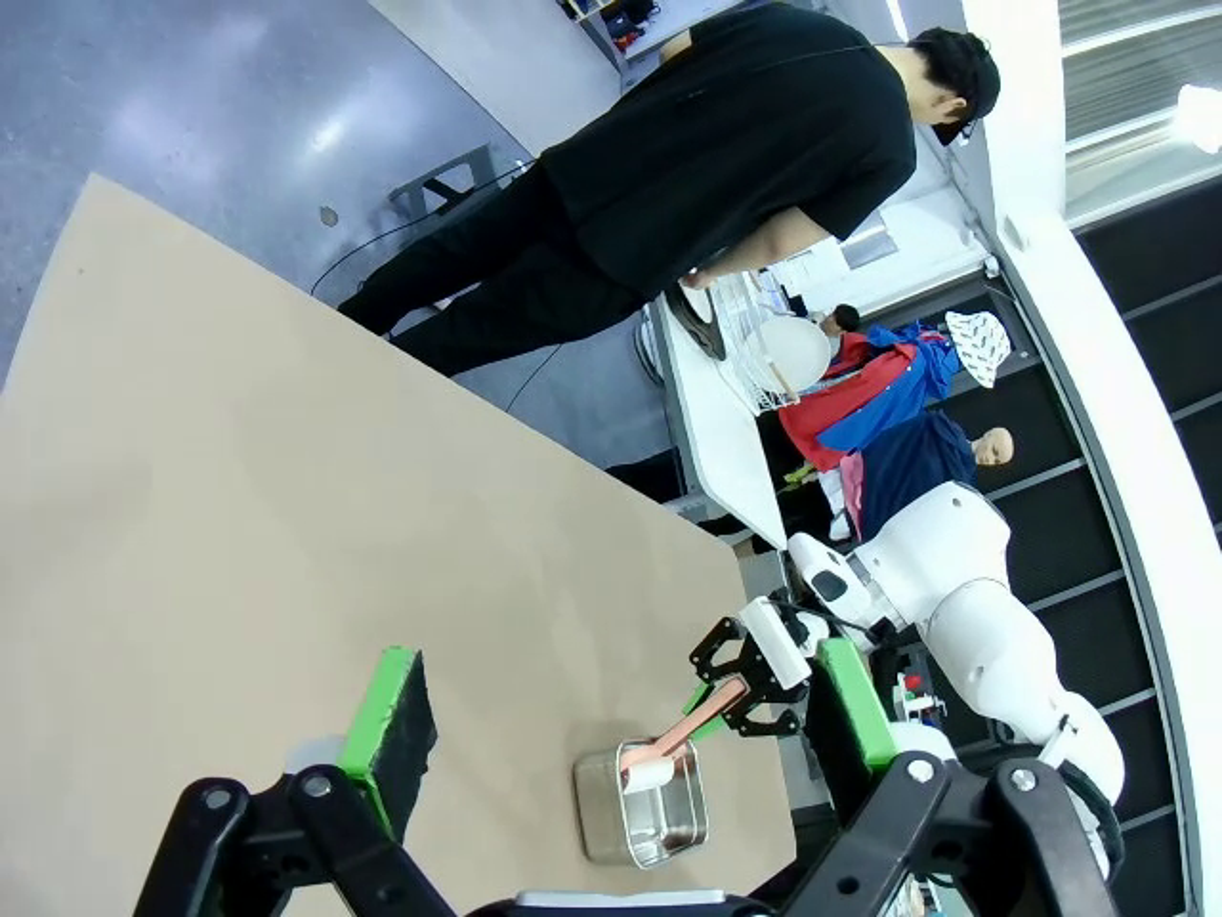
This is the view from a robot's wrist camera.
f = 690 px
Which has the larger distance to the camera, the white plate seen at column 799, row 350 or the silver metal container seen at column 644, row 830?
white plate
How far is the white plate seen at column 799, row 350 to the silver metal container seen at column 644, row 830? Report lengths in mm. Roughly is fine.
1457
